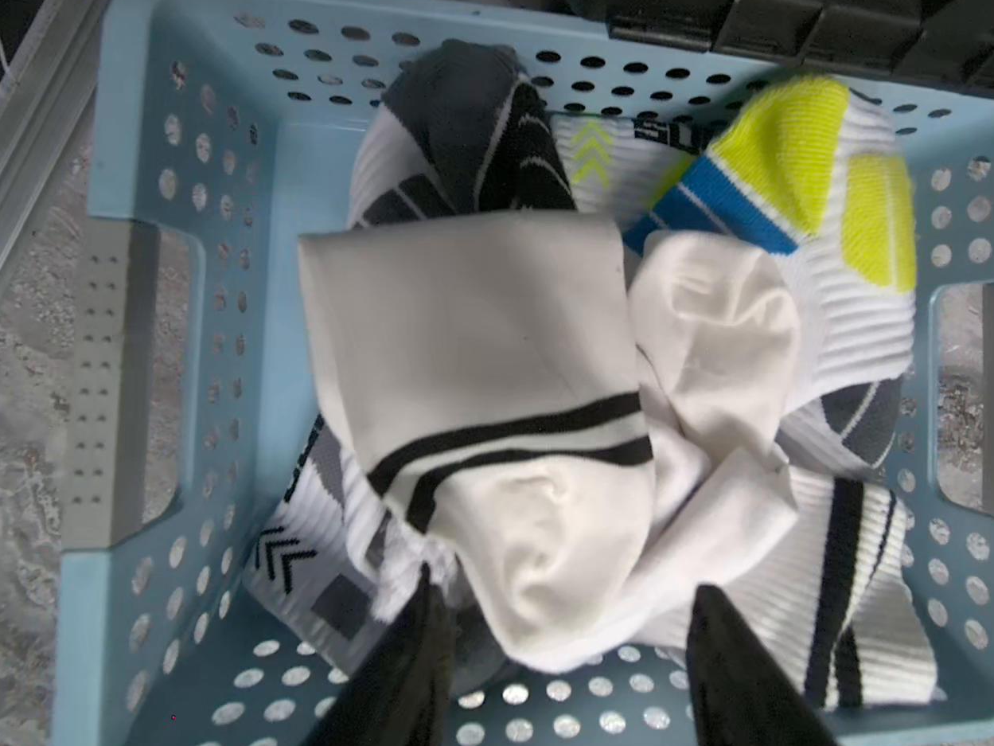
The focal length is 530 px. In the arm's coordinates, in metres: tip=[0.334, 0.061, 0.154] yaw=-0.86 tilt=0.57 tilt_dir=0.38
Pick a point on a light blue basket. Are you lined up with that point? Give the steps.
Light blue basket: at (150, 111)
Where the gripper would land: (535, 529)
Gap right in the image ≈ -0.103 m
Gap up in the image ≈ 0.106 m
Image right, in the arm's axes = (cos(yaw), sin(yaw)) = (cos(-0.86), sin(-0.86)) = (0.652, -0.758)
Image up, in the arm's axes = (-sin(yaw), cos(yaw)) = (0.758, 0.652)
Move = gap right × image right + gap up × image up = -0.103 × (0.652, -0.758) + 0.106 × (0.758, 0.652) = (0.013, 0.147) m
Goal = tip + move = (0.334, 0.061) + (0.013, 0.147) = (0.347, 0.208) m
Length of the move = √(0.013² + 0.147²) = 0.148 m
Lined up (within 0.02 m)? 0.148 ≥ 0.02, so no
